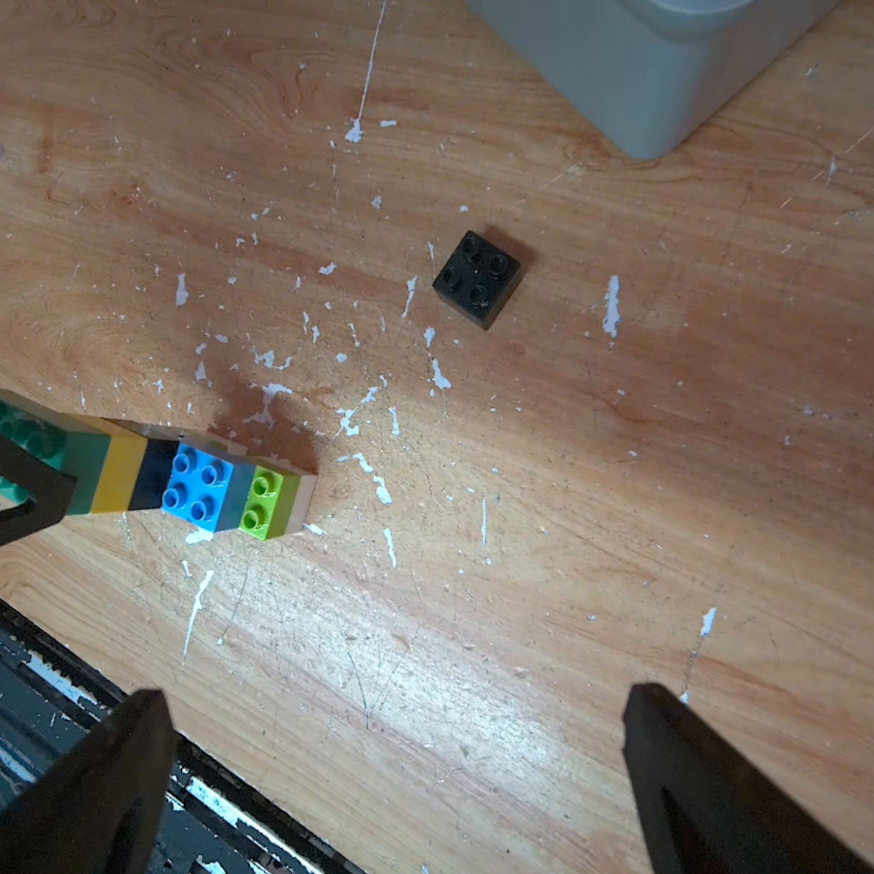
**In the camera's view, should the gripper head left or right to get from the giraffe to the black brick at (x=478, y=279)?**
right

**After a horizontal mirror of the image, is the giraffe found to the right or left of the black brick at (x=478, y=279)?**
right

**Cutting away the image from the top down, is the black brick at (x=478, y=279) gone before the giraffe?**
yes

